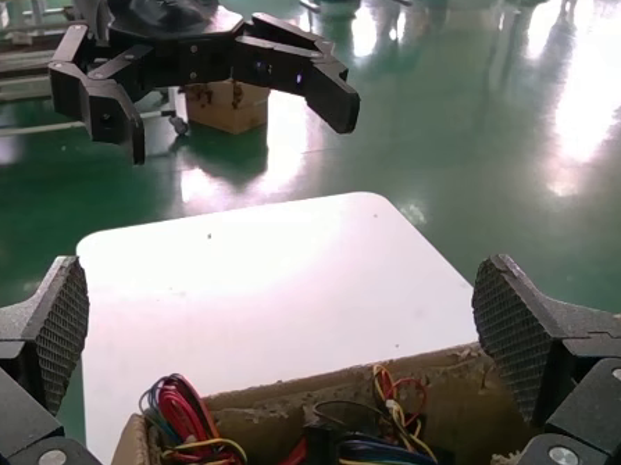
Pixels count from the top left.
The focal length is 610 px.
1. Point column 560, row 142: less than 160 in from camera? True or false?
True.
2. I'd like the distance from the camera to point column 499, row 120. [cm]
275.2
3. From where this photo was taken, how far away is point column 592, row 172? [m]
2.352
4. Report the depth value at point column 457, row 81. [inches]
124.2
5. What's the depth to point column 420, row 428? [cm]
43.7
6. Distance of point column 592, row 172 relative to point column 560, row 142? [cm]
25.5
